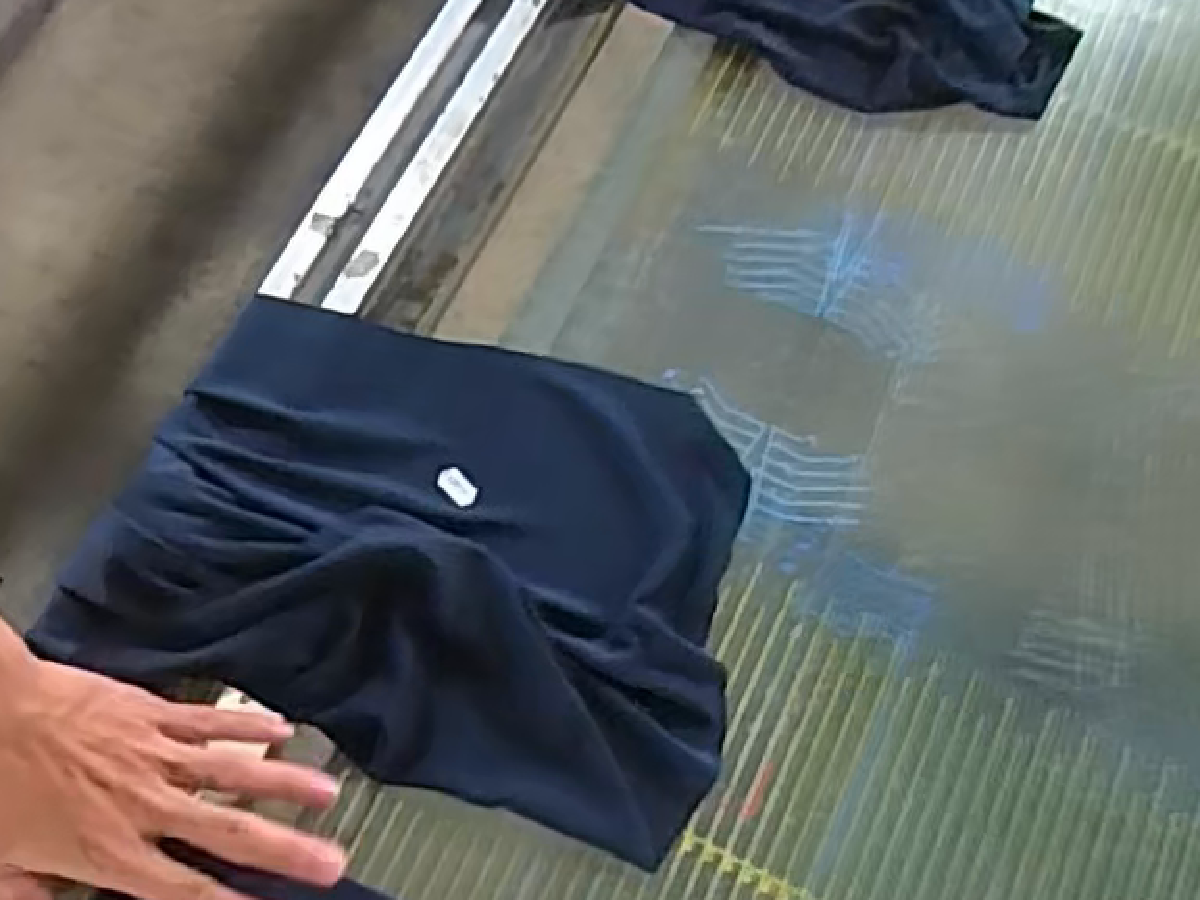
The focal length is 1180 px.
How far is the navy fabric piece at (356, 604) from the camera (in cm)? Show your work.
Opposite edges: (75, 549), (721, 766)
Physical span: about 34.0 cm
Span in the image = sqrt((721 - 75)^2 + (766 - 549)^2) = 681 px
Depth = focal length * physical span / span in the image = 1180 * 34.0 / 681 = 58.9 cm
